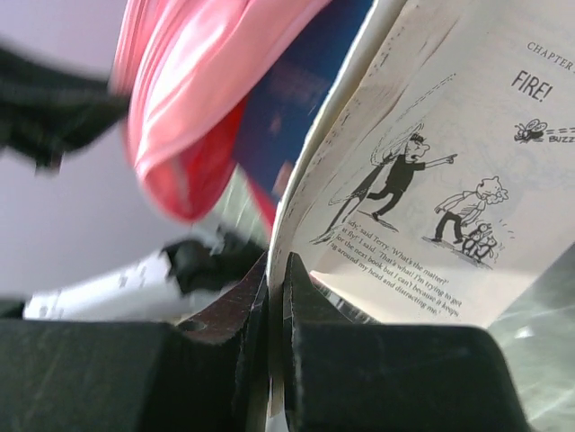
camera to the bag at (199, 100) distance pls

~26.9 cm

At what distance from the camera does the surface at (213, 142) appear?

~40.9 cm

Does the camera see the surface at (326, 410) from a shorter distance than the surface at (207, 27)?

yes

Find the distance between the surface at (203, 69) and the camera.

~26.1 cm

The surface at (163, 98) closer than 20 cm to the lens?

no

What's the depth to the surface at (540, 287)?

~27.3 cm

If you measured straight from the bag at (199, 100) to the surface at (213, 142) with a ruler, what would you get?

~14.2 cm

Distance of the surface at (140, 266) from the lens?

~52.9 cm

